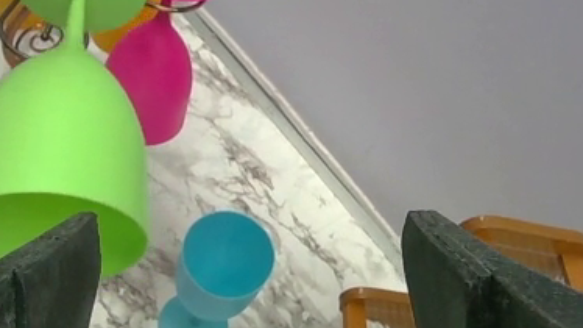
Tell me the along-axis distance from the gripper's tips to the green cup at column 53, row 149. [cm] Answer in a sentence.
Projected onto the approach axis, the distance from the fingertips to the green cup at column 53, row 149 comes to 7.0 centimeters.
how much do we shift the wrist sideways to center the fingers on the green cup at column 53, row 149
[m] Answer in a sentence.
The arm's lateral step to align the jaws with the green cup at column 53, row 149 is 0.080 meters to the left.
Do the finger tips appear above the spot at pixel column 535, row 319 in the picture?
Yes.
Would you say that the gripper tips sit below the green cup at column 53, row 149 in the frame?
Yes.
